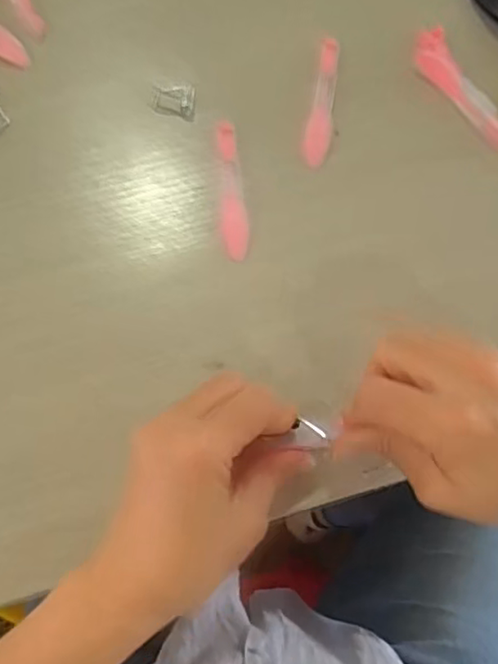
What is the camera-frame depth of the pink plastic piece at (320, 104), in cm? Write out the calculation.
Edge pixels: (336, 40), (311, 167)
Actual size parallel to the image plane ≈ 7.4 cm
Size in pixels = sqrt((336 - 311)^2 + (167 - 40)^2) = 129 px
Focal length ≈ 610 px
Depth = focal length * actual size / size in pixels = 610 * 7.4 / 129 = 35.0 cm
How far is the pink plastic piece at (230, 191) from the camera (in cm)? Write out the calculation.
Edge pixels: (229, 123), (235, 261)
Actual size parallel to the image plane ≈ 7.8 cm
Size in pixels = sqrt((235 - 229)^2 + (261 - 123)^2) = 138 px
Depth = focal length * actual size / size in pixels = 610 * 7.8 / 138 = 34.5 cm
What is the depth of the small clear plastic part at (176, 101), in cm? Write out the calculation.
Edge pixels: (151, 103), (195, 103)
Actual size parallel to the image plane ≈ 2.6 cm
Size in pixels = 195 - 151 = 44 px
Depth = focal length * actual size / size in pixels = 610 * 2.6 / 44 = 36.0 cm
